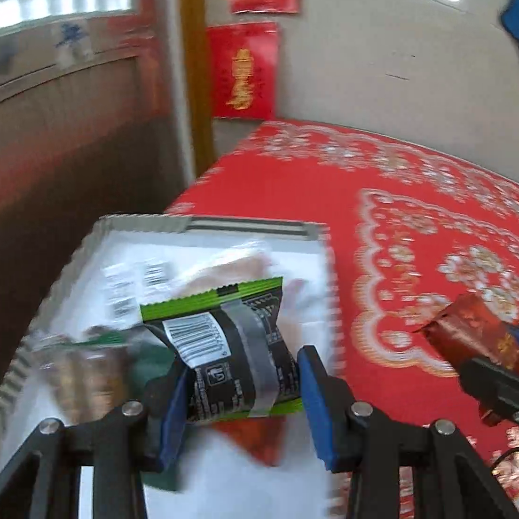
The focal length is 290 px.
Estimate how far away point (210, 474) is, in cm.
14.5
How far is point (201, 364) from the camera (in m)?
0.10
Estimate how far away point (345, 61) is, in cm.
49.2
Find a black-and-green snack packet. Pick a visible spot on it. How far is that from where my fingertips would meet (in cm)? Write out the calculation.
Where the fingertips would meet: pixel (244, 353), depth ≈ 13.1 cm
Black-and-green snack packet: pixel (224, 332), depth ≈ 10.6 cm
Ahead = object depth − fingertip depth = 10.6 − 13.1 = -2.5 cm
Right of the fingertips ≈ -0.7 cm
Down from the fingertips ≈ -1.5 cm
Distance = √(ahead² + right² + down²) = √((-2.5)² + (-0.7)² + (-1.5)²) = 3.0 cm
